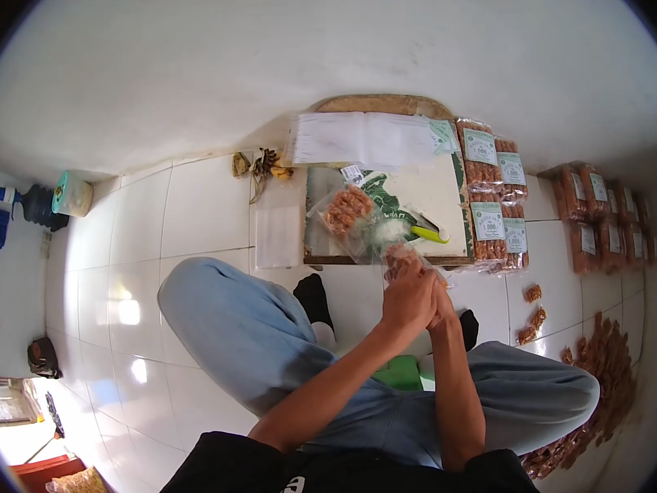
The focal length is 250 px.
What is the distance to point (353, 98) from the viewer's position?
54.5cm

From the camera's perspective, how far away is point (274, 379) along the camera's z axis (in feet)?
1.04

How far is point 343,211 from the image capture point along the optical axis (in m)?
0.53

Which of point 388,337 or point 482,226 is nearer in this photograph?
point 388,337

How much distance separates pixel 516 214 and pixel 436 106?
0.38 m

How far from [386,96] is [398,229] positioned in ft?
1.09

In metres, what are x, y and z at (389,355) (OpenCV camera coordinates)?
(0.086, 0.153, 0.326)

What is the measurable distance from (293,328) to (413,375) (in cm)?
36.5

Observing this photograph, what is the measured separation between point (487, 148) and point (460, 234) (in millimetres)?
262

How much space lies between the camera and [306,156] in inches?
23.19

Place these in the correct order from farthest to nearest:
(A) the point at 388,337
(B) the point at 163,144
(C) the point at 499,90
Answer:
(B) the point at 163,144 → (C) the point at 499,90 → (A) the point at 388,337

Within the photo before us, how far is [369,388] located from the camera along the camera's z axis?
1.296ft

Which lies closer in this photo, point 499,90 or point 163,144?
point 499,90

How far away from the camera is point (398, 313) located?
0.34m

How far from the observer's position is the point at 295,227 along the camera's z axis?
29.90 inches

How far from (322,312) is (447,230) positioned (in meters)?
0.39

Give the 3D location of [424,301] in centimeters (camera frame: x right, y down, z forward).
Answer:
(14.0, 8.0, 34.3)

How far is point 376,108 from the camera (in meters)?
0.57

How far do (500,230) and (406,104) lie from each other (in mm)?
399

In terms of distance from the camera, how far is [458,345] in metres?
0.37

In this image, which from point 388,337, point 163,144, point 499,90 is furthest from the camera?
point 163,144

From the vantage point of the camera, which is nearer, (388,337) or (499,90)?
(388,337)

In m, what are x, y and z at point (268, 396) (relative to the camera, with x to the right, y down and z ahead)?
(-0.091, 0.222, 0.319)
